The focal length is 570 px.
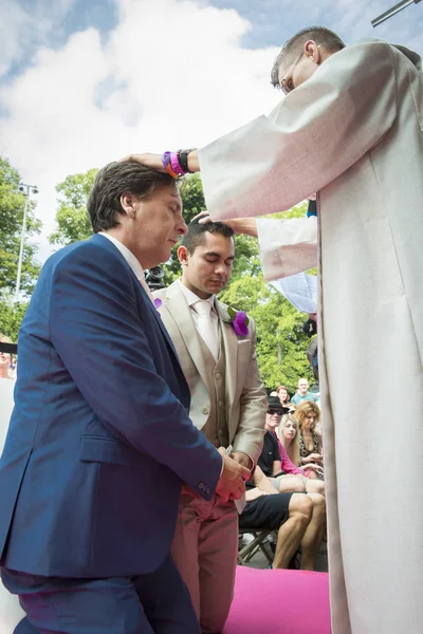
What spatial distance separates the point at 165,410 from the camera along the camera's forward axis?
1.45 metres

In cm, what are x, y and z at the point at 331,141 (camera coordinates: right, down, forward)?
(34, -49, 161)

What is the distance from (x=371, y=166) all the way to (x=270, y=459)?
13.8ft

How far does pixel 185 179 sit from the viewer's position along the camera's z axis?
2.34 meters

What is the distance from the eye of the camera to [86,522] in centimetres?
131

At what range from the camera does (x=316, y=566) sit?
495 centimetres

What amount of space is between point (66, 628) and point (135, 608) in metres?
0.16

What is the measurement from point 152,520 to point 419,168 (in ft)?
3.88

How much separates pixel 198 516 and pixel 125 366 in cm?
96

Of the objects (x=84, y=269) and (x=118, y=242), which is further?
(x=118, y=242)

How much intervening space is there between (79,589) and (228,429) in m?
1.10

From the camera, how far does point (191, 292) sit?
255 cm

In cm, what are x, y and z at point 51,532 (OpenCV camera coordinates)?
(-36, 48, 128)

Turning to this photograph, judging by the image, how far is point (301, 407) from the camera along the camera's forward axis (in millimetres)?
6910

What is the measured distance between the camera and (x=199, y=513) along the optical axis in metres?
2.12

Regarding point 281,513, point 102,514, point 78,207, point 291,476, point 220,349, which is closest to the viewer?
point 102,514

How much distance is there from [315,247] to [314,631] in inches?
60.5

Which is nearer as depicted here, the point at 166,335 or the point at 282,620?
the point at 166,335

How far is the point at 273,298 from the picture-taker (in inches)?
789

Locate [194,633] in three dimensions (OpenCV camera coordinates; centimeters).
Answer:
(-5, 85, 154)

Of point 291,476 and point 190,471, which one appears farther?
point 291,476

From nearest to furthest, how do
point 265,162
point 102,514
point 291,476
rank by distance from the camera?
point 102,514 < point 265,162 < point 291,476

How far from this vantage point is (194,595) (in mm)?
2062
